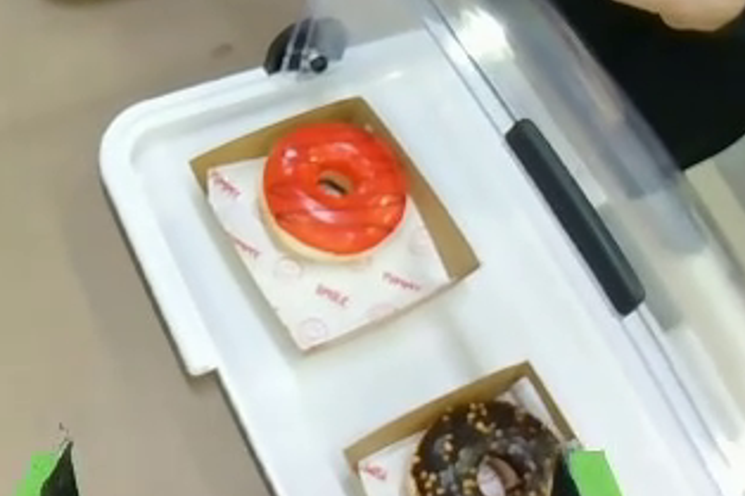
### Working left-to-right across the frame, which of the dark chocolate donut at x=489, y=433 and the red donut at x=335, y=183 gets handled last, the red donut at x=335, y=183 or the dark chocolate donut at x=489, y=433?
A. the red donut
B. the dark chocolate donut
B.

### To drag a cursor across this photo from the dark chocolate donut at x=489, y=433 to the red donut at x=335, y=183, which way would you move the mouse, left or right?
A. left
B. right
A.

